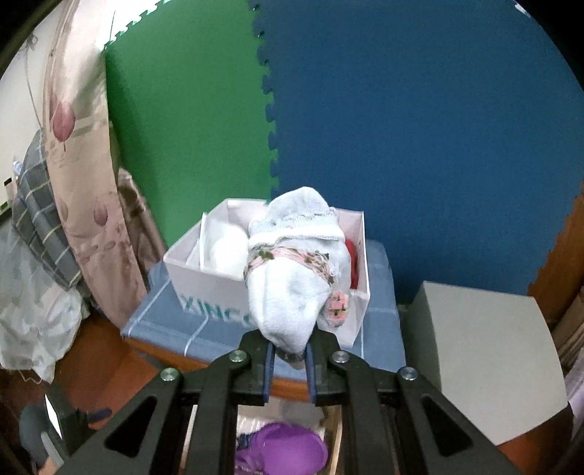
(1) am i right that point <255, 372> is further from camera than point <433, 348>
Solution: no
(2) What's the as-the-crow-flies distance from point <407, 192> to point <298, 410> (cm)?
Solution: 54.7 cm
(3) Give the depth of point <180, 188> relative to the camera. Answer in cm.
Solution: 64.6 cm
(4) From the camera, how far is point <386, 282> (cm)?
Solution: 41.7 cm
(5) What distance is point <407, 192> from the camera at (cm)?
Solution: 47.3 cm
(6) Quick one: point <298, 410> or point <122, 383>, which is farther out from the camera?
Solution: point <122, 383>
(7) In the actual world, point <433, 348> is how far from point <386, 282> (cm)?
Solution: 16.9 cm
